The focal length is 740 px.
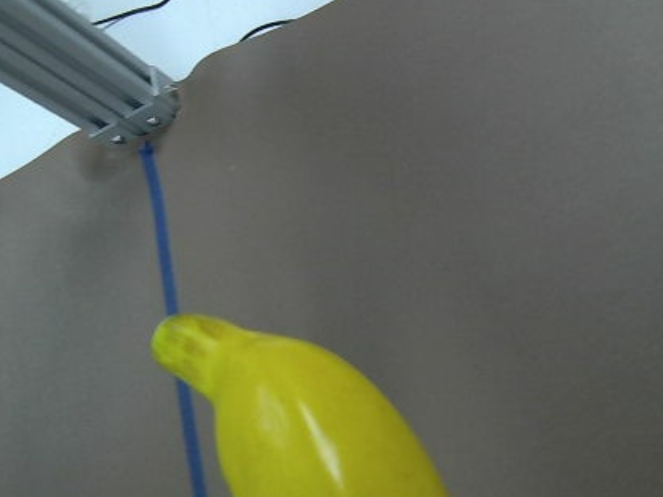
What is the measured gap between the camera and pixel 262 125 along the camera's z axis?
49.7 centimetres

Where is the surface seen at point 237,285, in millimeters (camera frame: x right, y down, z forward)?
(-60, 24, 470)

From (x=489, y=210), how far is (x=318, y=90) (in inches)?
5.78

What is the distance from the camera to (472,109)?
1.409ft

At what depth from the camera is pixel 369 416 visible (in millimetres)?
136

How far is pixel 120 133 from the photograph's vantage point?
53.6cm

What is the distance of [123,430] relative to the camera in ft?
1.57

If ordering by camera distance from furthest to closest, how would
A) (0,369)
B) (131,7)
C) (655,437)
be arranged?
1. (131,7)
2. (0,369)
3. (655,437)

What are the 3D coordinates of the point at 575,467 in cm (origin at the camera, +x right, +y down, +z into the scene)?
(11.7, 10.5, 34.9)

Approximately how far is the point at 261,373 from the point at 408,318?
0.27 m

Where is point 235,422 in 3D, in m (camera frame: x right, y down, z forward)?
(-0.019, 0.035, 0.146)

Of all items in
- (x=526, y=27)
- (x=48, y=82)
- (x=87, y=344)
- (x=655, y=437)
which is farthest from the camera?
(x=87, y=344)

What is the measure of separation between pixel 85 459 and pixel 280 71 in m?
0.29

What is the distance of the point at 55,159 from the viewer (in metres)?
0.58

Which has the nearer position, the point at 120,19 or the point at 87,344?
the point at 87,344

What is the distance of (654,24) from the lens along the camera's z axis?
1.296 ft

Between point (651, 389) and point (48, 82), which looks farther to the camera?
point (48, 82)

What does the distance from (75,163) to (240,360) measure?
461 mm

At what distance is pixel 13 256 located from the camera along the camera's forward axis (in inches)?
22.72

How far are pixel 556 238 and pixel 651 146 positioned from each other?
0.07 metres

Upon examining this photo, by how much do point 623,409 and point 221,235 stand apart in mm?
268

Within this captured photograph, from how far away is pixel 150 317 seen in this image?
496 millimetres

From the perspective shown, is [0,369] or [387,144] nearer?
[387,144]
